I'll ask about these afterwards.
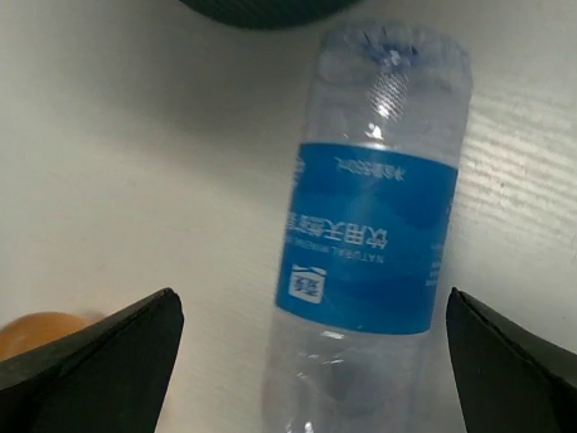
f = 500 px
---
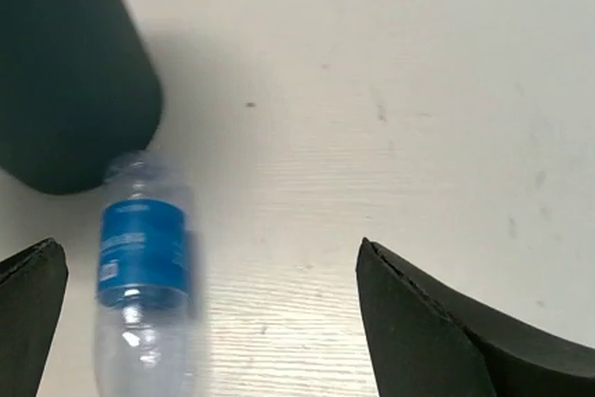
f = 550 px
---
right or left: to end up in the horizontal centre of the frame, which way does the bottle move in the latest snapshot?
Right.
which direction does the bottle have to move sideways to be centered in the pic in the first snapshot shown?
Left.
